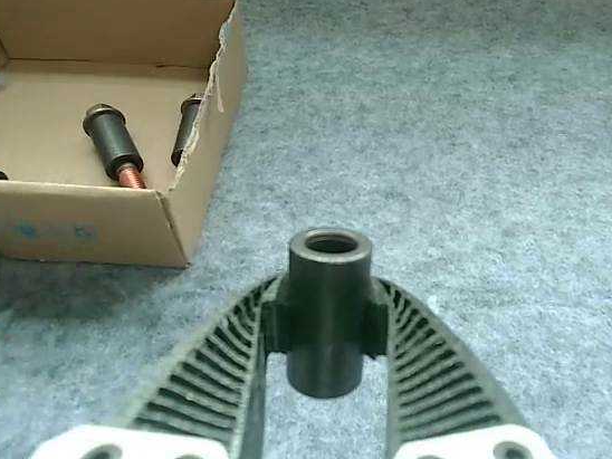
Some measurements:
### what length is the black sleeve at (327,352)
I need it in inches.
1.5 in

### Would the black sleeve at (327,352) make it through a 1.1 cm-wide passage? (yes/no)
No

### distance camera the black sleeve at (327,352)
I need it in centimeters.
10.8 cm

